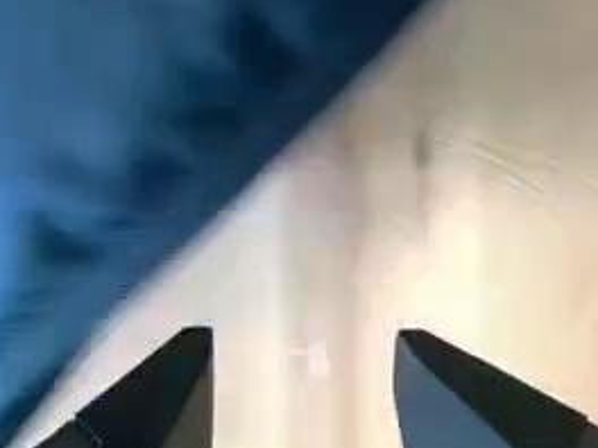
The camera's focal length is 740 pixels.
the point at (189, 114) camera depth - 168 mm
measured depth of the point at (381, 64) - 161 mm
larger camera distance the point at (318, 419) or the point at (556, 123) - the point at (318, 419)
